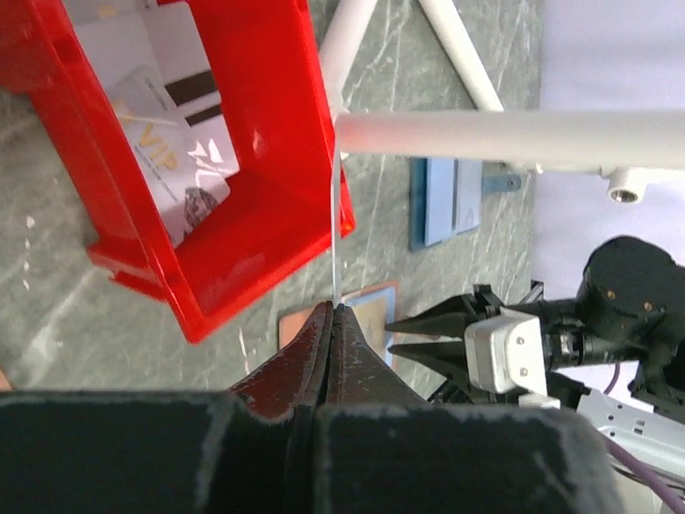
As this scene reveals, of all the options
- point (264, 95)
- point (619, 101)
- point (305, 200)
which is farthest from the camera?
point (619, 101)

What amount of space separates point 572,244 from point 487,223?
27.4 cm

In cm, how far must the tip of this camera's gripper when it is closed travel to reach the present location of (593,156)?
14.0

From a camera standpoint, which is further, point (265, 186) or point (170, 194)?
point (265, 186)

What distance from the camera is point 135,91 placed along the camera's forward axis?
0.776ft

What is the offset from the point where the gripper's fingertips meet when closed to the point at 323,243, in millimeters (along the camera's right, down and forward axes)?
(-8, -26, 110)

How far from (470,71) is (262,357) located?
352mm

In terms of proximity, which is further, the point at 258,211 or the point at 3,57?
the point at 258,211

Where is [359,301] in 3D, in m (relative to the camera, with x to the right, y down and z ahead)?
(0.015, 0.041, 0.423)

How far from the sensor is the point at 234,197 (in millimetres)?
292

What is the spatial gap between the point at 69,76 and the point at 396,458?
0.558ft

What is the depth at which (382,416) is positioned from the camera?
1.31 inches

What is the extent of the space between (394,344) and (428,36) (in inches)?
11.79

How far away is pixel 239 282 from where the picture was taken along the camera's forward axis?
23.3 cm

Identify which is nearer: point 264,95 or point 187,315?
point 187,315

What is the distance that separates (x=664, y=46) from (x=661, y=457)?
0.537 m

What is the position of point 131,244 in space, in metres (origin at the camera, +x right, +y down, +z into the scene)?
(-0.097, -0.006, 0.214)

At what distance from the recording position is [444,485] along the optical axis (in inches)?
1.18

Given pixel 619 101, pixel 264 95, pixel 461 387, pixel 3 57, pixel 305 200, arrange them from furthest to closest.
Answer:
pixel 619 101, pixel 461 387, pixel 305 200, pixel 264 95, pixel 3 57

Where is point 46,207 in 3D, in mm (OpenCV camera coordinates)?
(-142, -24, 224)

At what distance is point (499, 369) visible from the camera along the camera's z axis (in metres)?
0.285

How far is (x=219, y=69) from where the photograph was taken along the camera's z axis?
26.5cm

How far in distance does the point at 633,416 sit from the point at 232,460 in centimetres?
60.8

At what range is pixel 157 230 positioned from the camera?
18.6cm

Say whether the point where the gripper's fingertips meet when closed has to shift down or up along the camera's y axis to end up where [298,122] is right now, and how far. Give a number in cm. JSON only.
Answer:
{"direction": "up", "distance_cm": 9.1}

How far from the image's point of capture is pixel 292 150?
266 millimetres

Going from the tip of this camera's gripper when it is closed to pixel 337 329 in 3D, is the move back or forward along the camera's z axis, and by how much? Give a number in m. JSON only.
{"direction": "back", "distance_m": 0.033}
